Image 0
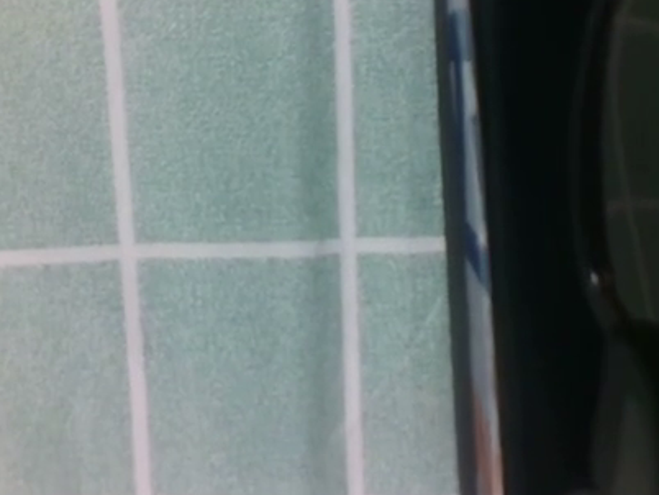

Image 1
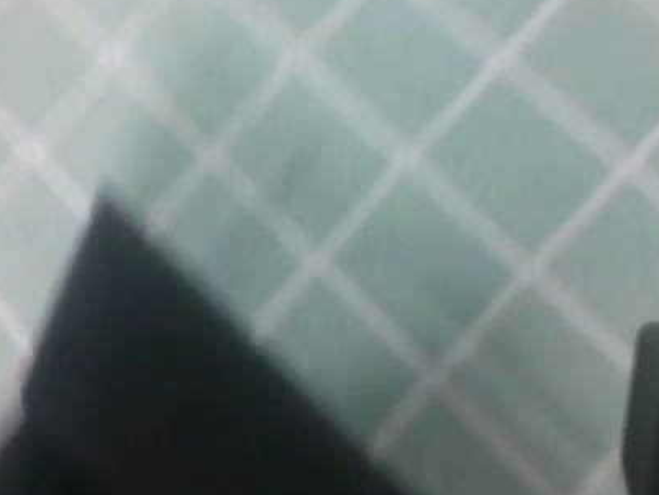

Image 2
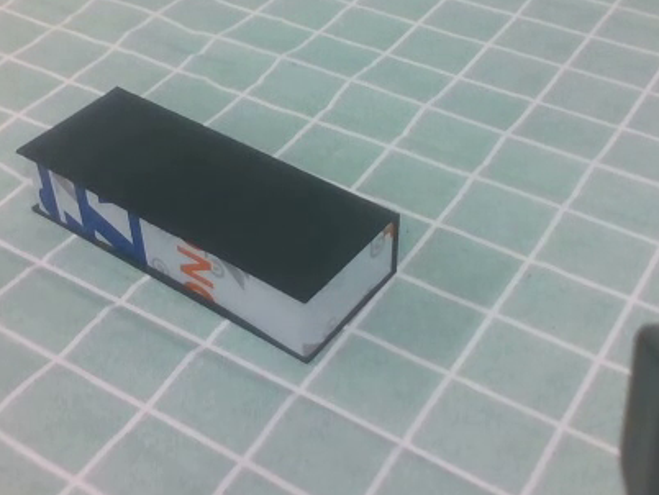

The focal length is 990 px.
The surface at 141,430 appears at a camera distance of 40 cm.
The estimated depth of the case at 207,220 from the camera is 43 cm.
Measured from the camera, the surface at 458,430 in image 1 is 29 cm away.
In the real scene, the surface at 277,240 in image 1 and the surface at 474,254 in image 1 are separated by 6 cm, point to point.
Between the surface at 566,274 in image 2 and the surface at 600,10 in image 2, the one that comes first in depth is the surface at 566,274 in image 2.
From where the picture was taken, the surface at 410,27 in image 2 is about 63 cm away.
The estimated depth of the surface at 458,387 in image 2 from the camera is 41 cm.
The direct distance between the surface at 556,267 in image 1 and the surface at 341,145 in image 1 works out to 8 cm.
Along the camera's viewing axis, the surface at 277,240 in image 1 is 32 cm out.
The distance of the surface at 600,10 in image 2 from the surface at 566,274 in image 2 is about 25 cm.
